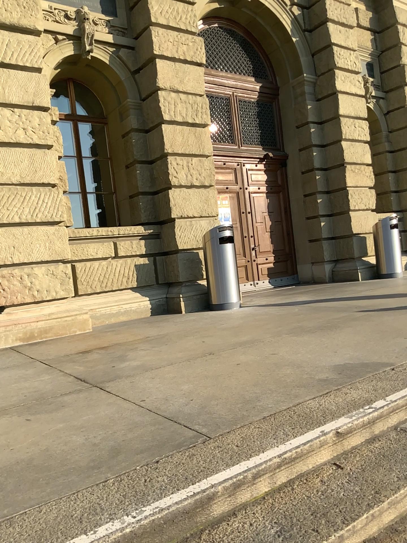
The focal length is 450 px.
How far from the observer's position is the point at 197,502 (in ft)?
5.07

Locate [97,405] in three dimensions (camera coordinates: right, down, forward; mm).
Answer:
(-600, 797, 2572)

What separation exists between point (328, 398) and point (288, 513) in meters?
0.78

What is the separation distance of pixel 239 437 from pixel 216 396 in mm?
598

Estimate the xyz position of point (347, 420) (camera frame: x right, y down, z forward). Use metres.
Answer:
(0.65, 0.69, 2.02)

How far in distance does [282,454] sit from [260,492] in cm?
17

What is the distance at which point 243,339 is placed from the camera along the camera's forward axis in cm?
413

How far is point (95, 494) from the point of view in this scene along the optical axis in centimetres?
157

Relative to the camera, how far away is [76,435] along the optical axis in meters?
2.15

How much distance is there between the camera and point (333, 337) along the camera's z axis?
3828 millimetres

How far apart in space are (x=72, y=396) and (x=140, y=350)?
1.30 meters

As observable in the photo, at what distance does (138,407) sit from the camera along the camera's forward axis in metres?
2.47

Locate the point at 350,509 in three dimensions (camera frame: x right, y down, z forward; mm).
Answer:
(519, 859, 1588)

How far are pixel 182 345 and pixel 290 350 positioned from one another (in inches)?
41.5

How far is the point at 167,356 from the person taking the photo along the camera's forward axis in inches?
145

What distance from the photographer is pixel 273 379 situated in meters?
2.72

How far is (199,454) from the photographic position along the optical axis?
1806 millimetres
